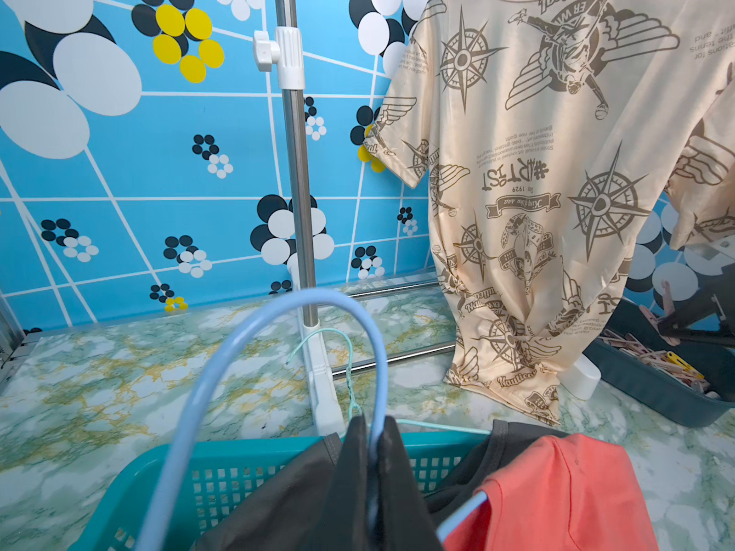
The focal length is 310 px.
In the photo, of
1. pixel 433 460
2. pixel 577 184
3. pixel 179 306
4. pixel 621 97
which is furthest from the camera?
pixel 179 306

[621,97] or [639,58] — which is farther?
[621,97]

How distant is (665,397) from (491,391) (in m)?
0.235

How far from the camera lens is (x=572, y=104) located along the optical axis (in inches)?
14.24

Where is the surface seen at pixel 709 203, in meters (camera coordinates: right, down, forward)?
(0.344, -0.068, 0.307)

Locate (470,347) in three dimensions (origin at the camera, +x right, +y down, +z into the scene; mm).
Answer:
(161, 104, 489)

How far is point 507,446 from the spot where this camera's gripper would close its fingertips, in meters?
0.235

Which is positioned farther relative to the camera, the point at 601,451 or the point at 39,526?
the point at 39,526

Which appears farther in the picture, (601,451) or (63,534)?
(63,534)

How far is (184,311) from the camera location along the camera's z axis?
581 mm

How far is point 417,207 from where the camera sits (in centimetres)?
70.0

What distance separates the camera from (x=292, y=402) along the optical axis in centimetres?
43.8

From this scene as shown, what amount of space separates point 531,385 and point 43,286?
2.583 ft

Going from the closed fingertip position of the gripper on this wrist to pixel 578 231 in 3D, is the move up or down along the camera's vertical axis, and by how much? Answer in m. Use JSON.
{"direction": "up", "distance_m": 0.098}

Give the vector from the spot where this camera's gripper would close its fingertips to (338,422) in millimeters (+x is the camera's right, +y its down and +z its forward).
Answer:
(-34, 118, 279)

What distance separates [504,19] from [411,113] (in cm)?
17.5

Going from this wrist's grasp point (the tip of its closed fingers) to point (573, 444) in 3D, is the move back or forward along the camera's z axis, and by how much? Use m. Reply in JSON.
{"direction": "forward", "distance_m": 0.152}

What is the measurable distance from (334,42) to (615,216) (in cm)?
46.5

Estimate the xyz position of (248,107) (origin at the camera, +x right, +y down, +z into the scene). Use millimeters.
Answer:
(-193, -256, 487)

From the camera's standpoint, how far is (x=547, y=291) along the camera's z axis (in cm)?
45.7

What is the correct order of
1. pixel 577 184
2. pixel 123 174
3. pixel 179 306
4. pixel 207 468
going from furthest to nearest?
pixel 179 306
pixel 123 174
pixel 577 184
pixel 207 468

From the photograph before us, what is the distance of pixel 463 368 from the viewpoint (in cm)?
48.2

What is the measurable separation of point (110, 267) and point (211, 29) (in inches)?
15.62

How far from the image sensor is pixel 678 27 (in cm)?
27.7

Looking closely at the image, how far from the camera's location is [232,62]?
1.478ft

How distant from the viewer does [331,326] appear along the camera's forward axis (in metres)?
0.566

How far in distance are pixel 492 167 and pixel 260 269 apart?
18.32 inches
